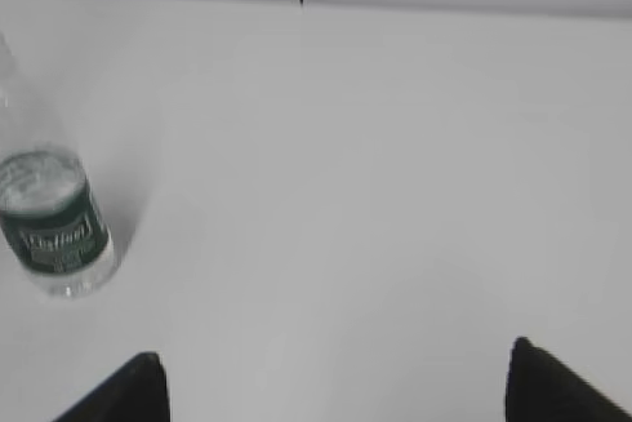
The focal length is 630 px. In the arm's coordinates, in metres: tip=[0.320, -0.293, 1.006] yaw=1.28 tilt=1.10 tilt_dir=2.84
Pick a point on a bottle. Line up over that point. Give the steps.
Bottle: at (43, 205)
Where the gripper would land: below the image
Gap right in the image: about -0.168 m
Gap up in the image: about 0.211 m
Image right, in the arm's axes = (cos(yaw), sin(yaw)) = (cos(1.28), sin(1.28)) = (0.287, 0.958)
Image up, in the arm's axes = (-sin(yaw), cos(yaw)) = (-0.958, 0.287)
Move = gap right * image right + gap up * image up = -0.168 * (0.287, 0.958) + 0.211 * (-0.958, 0.287) = (-0.250, -0.100) m
Goal = tip + move = (0.320, -0.293) + (-0.250, -0.100) = (0.070, -0.393) m
Distance to move = sqrt((-0.250)^2 + (-0.100)^2) = 0.269 m
Lined up before the move (within 0.02 m)? 0.269 >= 0.02, so no
